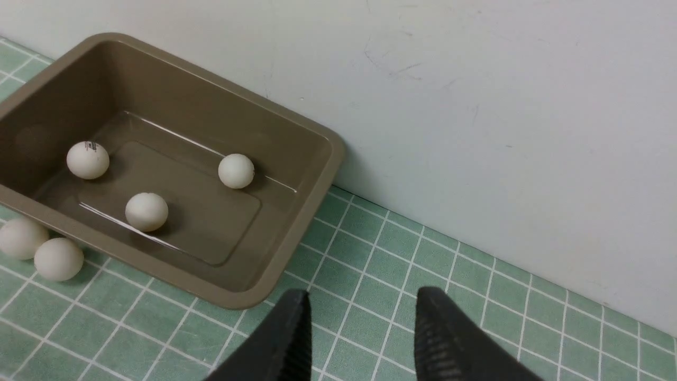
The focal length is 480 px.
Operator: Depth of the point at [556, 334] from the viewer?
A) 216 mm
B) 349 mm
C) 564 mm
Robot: C) 564 mm
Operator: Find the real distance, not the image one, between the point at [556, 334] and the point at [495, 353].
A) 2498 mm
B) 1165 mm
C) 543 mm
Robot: C) 543 mm
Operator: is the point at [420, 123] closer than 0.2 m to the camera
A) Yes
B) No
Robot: B) No
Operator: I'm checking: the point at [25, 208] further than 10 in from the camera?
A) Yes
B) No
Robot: A) Yes
